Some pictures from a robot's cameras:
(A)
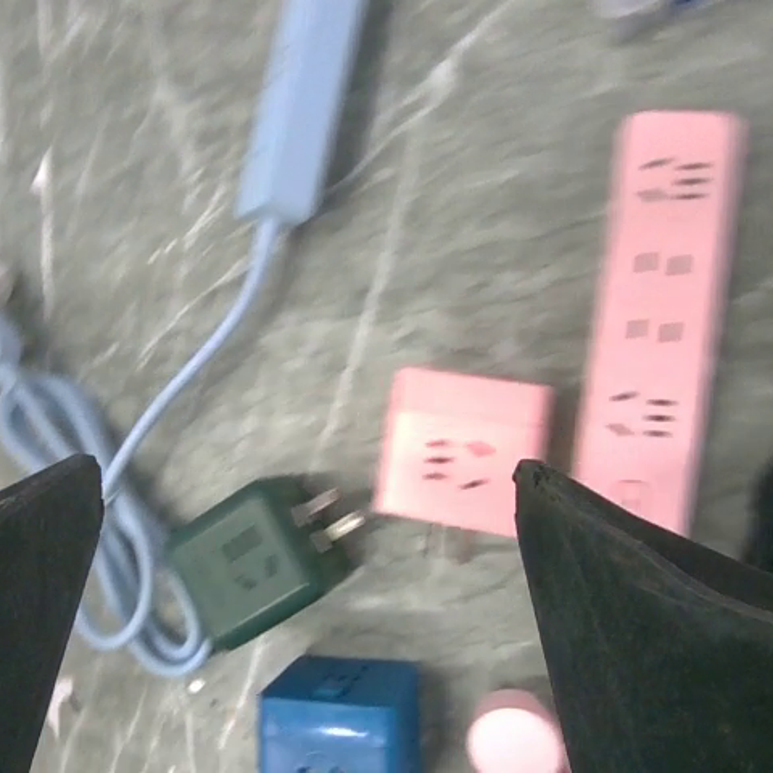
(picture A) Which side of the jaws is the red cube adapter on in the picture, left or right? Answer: right
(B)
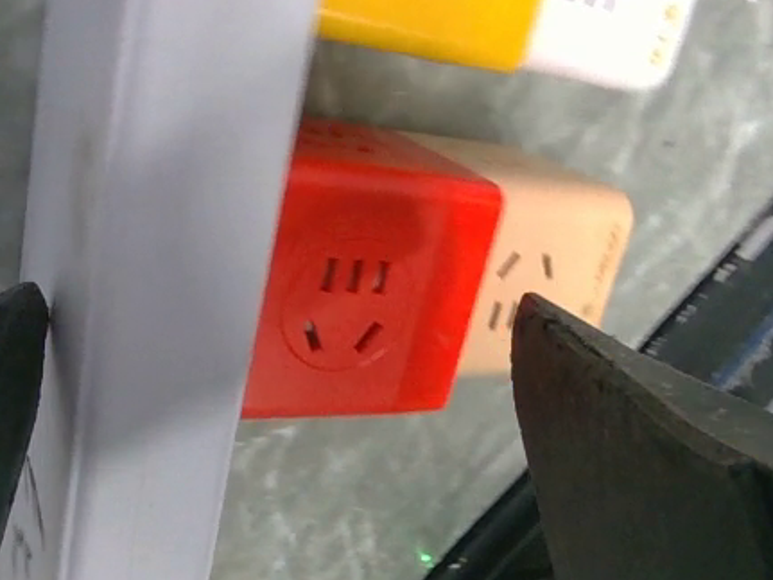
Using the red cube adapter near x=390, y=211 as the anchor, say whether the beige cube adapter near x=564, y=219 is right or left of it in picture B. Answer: right
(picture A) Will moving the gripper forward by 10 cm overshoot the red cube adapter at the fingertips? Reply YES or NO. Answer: YES
